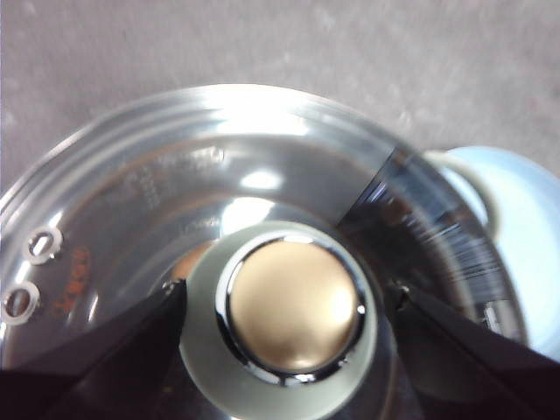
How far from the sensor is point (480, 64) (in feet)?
1.456

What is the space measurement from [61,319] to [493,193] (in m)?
0.238

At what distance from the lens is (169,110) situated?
200 millimetres

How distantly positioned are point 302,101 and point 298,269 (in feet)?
0.407

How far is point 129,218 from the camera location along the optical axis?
0.210 metres

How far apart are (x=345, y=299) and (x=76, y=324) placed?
0.143m

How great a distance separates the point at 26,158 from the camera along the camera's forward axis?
1.041 feet

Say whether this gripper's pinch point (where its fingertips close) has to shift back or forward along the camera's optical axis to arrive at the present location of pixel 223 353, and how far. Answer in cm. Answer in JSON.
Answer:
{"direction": "back", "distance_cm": 1.8}

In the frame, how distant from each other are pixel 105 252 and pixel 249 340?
0.422 feet

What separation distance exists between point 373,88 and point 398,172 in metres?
0.220

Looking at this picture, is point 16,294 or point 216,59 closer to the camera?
point 16,294

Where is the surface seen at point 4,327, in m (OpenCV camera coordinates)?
(-0.117, 0.049, 0.165)

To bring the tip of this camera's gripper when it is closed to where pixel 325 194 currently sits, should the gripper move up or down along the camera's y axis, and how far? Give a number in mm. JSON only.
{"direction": "up", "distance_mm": 36}

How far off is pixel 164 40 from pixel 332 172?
260 mm

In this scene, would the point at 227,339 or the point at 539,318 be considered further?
the point at 539,318

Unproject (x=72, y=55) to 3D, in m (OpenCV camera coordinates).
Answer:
(-0.194, -0.140, 0.361)

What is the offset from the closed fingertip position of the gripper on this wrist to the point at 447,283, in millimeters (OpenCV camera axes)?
(79, 9, 63)

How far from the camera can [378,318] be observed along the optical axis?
0.202 m

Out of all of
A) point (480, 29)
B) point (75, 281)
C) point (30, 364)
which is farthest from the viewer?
point (480, 29)

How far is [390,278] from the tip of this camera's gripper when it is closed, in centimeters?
9.8

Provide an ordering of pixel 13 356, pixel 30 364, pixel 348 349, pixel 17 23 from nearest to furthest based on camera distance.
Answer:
1. pixel 30 364
2. pixel 348 349
3. pixel 13 356
4. pixel 17 23

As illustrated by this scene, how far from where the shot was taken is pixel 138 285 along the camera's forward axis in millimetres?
213

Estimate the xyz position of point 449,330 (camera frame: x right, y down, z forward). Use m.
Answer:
(0.038, 0.028, 0.094)

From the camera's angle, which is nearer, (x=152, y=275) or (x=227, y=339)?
(x=227, y=339)

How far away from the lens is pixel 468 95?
42.1 cm

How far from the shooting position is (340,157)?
0.716 feet

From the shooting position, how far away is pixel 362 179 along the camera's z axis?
21.8cm
